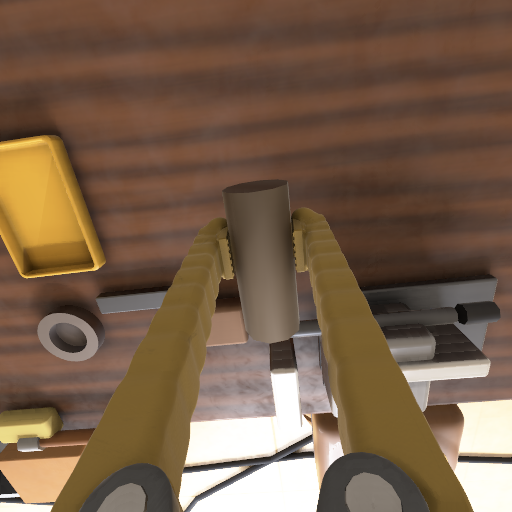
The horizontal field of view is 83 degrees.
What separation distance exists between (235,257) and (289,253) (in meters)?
0.040

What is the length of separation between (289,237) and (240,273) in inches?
1.79

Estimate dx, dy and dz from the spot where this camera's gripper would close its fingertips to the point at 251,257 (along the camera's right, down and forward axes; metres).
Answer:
(-0.009, 0.015, -0.032)

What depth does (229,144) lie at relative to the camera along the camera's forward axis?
1.191 feet

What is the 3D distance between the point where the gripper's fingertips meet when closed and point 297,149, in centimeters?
18.5

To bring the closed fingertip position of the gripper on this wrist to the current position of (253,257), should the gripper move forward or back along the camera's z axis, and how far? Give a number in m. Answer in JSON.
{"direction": "back", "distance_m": 0.033}

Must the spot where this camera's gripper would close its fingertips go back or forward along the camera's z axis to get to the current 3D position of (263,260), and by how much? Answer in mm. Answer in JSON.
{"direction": "back", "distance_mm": 33}

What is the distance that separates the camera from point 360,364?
82 millimetres

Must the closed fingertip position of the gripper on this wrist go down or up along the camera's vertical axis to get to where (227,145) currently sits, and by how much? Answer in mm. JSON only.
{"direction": "up", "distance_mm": 127}

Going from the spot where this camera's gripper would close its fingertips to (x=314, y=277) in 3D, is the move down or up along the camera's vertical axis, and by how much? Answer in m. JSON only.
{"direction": "down", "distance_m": 0.025}

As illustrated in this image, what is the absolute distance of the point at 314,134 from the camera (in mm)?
357

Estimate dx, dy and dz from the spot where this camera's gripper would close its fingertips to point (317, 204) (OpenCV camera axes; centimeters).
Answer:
(7.8, -5.6, 15.7)

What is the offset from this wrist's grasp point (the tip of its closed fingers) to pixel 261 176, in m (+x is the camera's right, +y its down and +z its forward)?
(0.002, -0.091, 0.144)

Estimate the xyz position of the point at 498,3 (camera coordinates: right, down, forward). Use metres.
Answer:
(0.258, -0.268, 0.304)

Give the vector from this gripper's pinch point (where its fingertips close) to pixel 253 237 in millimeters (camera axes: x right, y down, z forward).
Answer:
(-7, 1, -40)

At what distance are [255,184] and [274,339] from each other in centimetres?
12.1

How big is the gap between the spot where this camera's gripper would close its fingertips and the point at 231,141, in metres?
0.187

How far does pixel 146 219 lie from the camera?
0.404 meters

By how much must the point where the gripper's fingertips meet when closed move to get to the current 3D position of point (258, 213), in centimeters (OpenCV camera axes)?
(-0.4, -1.4, -4.6)

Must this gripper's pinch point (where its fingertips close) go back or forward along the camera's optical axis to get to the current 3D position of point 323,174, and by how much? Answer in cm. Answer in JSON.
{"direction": "forward", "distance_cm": 14.2}
